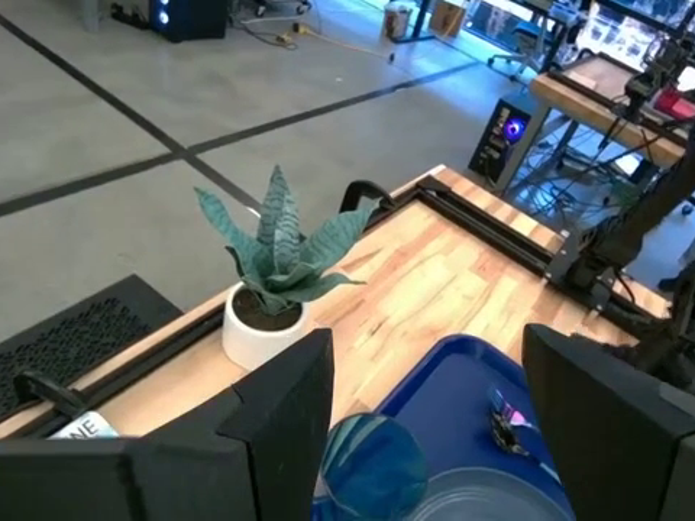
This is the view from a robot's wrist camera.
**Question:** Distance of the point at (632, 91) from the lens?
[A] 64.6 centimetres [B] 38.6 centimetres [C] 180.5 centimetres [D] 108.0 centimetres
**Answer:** C

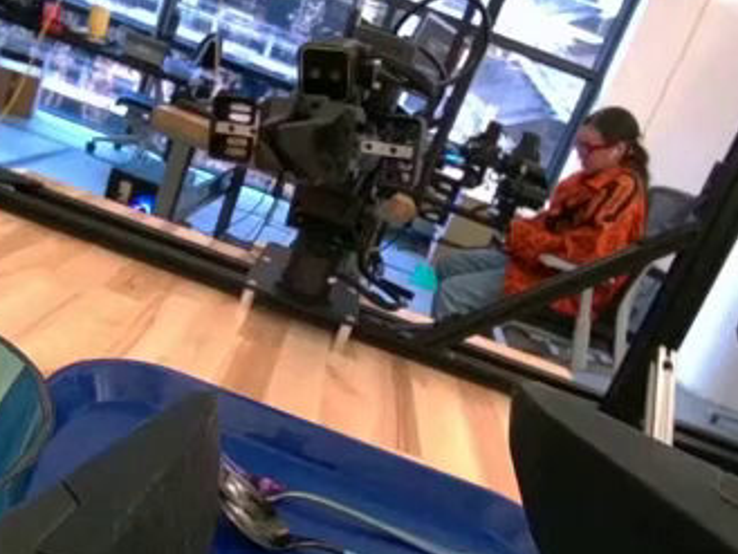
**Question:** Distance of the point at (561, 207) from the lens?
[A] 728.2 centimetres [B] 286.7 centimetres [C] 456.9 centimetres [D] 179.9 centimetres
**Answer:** B

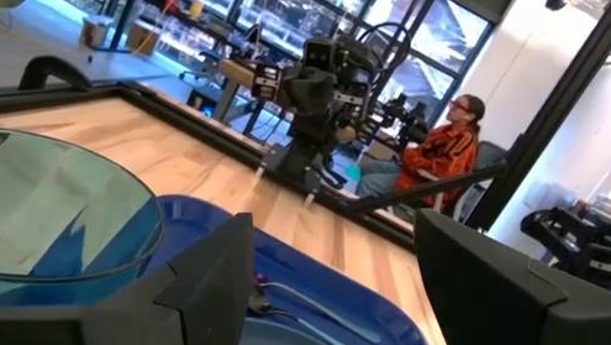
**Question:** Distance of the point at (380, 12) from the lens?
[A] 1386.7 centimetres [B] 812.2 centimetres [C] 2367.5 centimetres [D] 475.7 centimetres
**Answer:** D

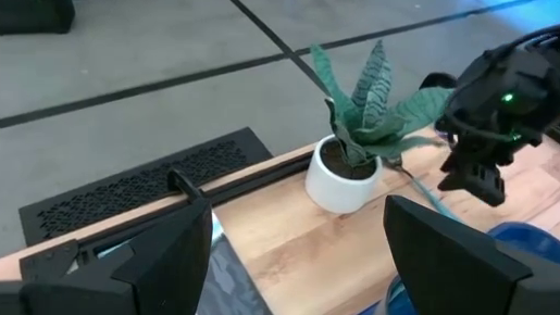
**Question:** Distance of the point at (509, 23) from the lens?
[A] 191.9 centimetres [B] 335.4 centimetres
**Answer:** B

